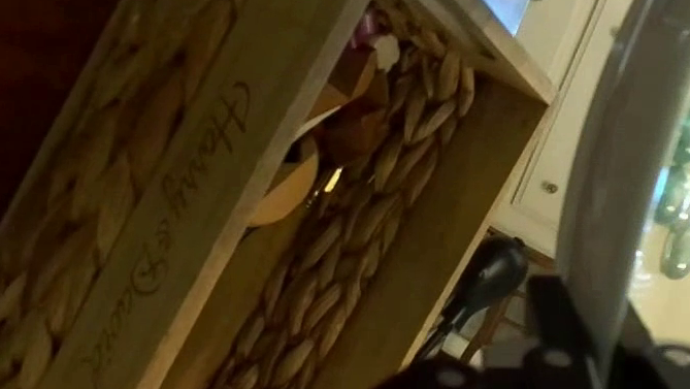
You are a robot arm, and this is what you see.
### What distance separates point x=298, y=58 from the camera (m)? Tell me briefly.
Looking through the camera, point x=298, y=58 is about 0.278 metres away.

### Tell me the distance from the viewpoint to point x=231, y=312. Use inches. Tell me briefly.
The camera is separated from point x=231, y=312 by 18.7 inches.

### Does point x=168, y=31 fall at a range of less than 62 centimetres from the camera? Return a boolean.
true

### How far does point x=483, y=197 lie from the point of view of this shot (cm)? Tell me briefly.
Seen from the camera, point x=483, y=197 lies at a depth of 42.4 centimetres.

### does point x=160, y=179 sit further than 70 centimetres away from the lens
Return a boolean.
false

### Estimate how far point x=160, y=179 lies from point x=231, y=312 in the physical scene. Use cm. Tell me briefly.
The Euclidean distance from point x=231, y=312 to point x=160, y=179 measures 19.1 centimetres.

